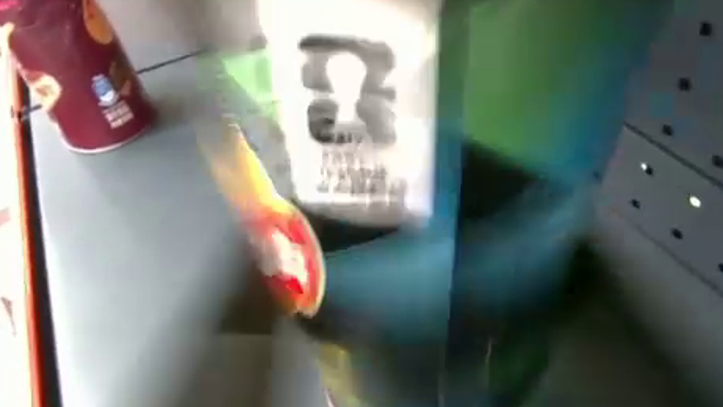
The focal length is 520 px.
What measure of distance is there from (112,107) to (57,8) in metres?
0.070

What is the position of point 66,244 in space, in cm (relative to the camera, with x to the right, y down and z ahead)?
(-17.1, 2.4, 30.5)

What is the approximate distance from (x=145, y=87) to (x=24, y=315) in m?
0.207

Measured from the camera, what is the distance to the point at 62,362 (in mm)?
253

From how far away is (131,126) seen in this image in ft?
1.194

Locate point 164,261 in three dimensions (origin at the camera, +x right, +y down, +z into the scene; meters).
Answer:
(-0.109, 0.033, 0.291)

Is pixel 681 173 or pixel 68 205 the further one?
pixel 68 205

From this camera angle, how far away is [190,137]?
0.365 metres

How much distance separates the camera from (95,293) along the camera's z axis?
0.914 ft

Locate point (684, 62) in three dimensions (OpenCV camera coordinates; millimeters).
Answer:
(141, -62, 222)

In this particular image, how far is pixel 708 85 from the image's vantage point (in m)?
0.217

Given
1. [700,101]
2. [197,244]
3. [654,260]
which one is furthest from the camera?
[197,244]

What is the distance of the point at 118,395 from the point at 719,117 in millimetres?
292

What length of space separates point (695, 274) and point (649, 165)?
58 mm

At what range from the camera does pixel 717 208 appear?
0.231 m

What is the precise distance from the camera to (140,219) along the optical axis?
31.4cm

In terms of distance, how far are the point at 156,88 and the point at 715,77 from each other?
37.2 cm

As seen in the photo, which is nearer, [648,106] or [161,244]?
[648,106]

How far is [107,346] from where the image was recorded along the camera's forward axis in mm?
256

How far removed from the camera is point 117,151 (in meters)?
0.360

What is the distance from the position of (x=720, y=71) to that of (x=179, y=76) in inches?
14.53

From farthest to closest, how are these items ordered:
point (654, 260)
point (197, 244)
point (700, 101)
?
point (197, 244)
point (654, 260)
point (700, 101)
